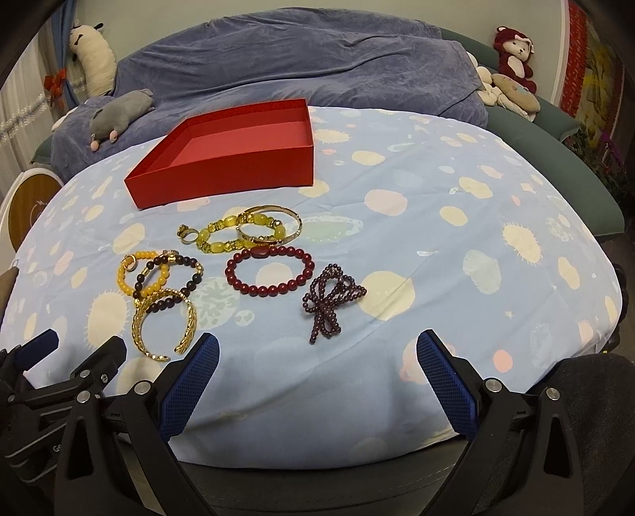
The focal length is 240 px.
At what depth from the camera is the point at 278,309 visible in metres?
0.17

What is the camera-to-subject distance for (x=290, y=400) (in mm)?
132

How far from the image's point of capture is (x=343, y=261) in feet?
0.65

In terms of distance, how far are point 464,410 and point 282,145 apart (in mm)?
378

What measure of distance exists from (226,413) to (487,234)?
0.29 metres

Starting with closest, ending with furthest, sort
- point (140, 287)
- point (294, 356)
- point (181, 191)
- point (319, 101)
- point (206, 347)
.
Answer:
point (206, 347) < point (294, 356) < point (140, 287) < point (181, 191) < point (319, 101)

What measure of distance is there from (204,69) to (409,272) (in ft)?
4.74

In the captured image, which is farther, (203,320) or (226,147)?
(226,147)

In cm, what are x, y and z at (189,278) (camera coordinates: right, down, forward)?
(-11.2, 1.0, 19.2)

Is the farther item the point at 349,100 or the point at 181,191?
the point at 349,100

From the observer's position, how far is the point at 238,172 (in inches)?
9.63

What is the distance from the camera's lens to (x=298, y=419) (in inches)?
4.94

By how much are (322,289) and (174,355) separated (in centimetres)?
12.1

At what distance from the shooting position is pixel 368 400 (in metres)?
0.13

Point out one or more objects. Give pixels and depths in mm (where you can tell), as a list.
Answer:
- empty red box (234, 158): 231 mm
- orange bead bracelet (140, 274)
- purple bead bow (332, 301): 167 mm
- dark red bead bracelet (270, 270)
- yellow bead bracelet (241, 230)
- gold cuff bangle (164, 323)

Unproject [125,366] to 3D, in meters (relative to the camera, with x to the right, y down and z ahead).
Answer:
(-0.152, 0.079, 0.137)

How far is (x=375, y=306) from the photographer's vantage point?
0.17 meters

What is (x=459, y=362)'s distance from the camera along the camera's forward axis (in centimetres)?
8.1
